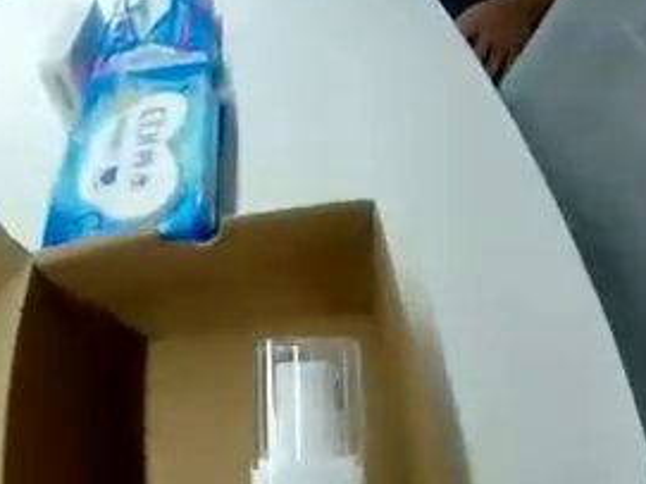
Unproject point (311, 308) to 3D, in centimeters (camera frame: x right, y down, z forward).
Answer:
(-0.6, 3.4, 25.9)

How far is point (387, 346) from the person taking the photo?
23.4cm

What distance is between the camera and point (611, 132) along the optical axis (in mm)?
303

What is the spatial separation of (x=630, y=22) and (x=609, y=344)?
21.5cm

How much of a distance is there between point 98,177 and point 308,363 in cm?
24.1

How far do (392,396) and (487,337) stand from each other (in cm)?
6.6

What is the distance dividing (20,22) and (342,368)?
26.60 inches

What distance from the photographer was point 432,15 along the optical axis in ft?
1.488

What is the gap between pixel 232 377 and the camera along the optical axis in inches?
9.92

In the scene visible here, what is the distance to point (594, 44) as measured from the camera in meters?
0.302

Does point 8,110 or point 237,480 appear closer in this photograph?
point 237,480

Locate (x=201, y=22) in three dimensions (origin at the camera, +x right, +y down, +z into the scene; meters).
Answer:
(-0.102, -0.192, 0.397)

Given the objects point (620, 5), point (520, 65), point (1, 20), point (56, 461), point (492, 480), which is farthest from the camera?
point (1, 20)

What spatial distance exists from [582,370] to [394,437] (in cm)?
11.4

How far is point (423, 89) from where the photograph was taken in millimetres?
383

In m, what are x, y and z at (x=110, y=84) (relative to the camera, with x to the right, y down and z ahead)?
(-0.160, -0.125, 0.349)

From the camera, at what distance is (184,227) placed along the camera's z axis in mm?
274

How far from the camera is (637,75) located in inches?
10.90

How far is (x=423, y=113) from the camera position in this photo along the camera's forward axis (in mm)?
366

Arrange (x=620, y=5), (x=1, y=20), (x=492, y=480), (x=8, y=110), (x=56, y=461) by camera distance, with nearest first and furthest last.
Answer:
1. (x=56, y=461)
2. (x=492, y=480)
3. (x=620, y=5)
4. (x=8, y=110)
5. (x=1, y=20)

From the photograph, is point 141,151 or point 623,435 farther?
point 141,151

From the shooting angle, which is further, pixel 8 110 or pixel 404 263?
pixel 8 110

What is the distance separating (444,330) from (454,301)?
1.9cm
